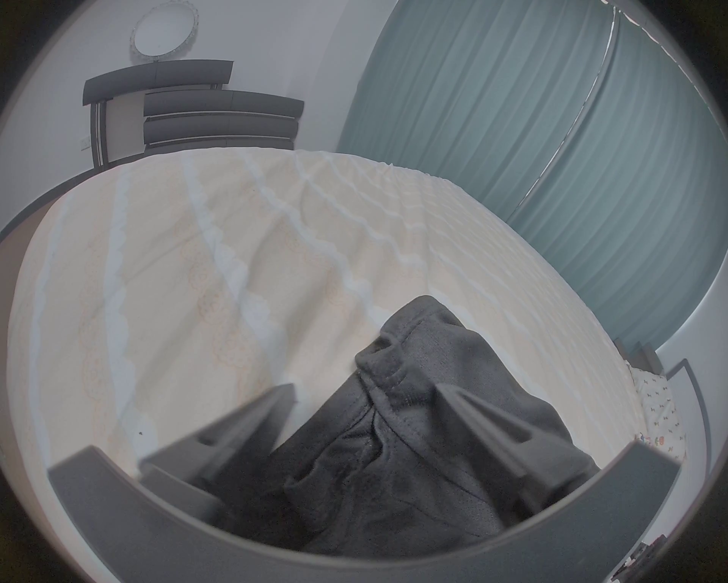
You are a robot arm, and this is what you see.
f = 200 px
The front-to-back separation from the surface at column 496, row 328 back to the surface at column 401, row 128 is 1.143m.
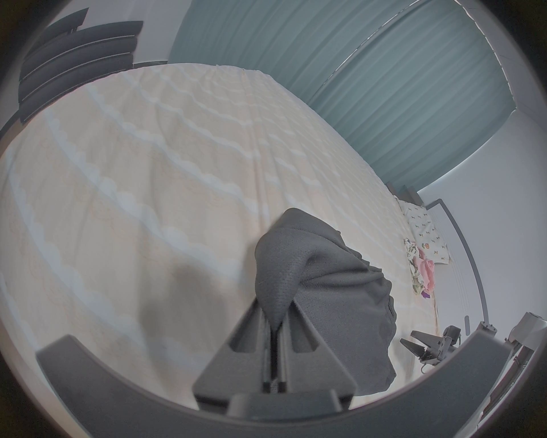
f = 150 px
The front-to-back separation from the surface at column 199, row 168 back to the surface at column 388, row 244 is 0.266m.
